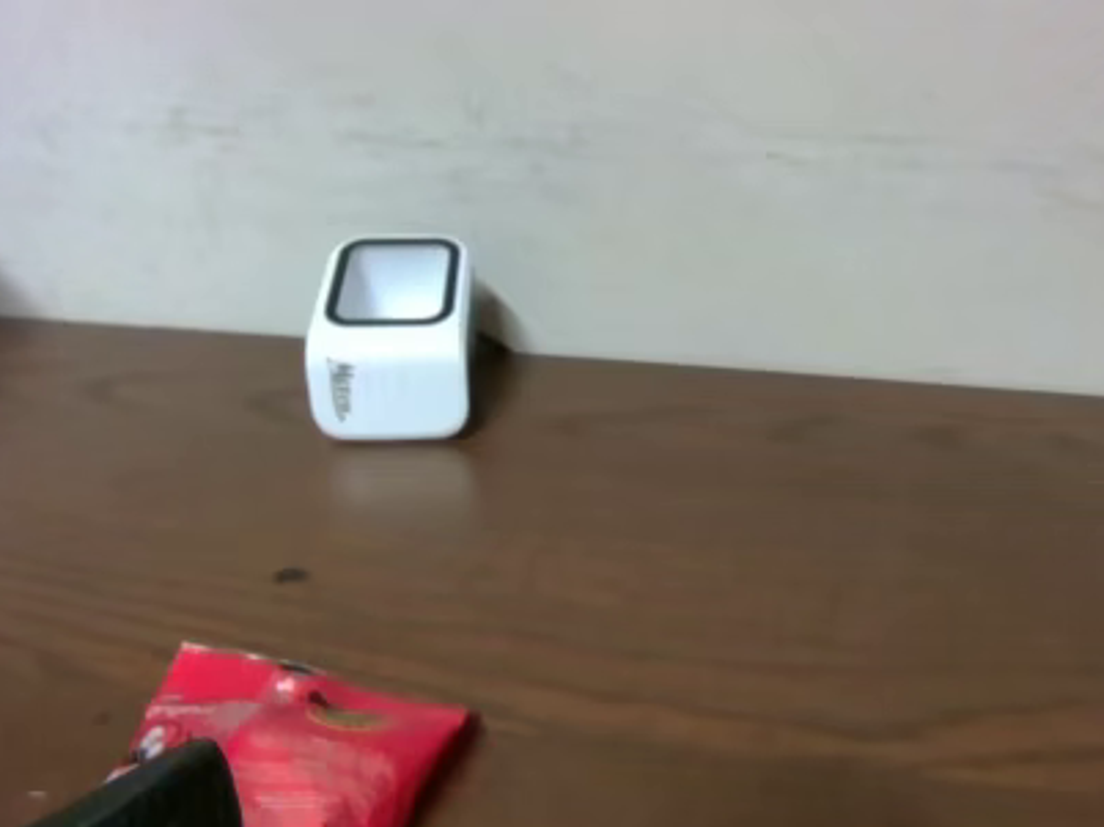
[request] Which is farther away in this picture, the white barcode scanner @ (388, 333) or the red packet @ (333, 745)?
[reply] the white barcode scanner
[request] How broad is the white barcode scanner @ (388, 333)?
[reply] about 86 mm
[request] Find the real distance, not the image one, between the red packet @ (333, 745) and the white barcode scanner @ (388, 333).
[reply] about 270 mm
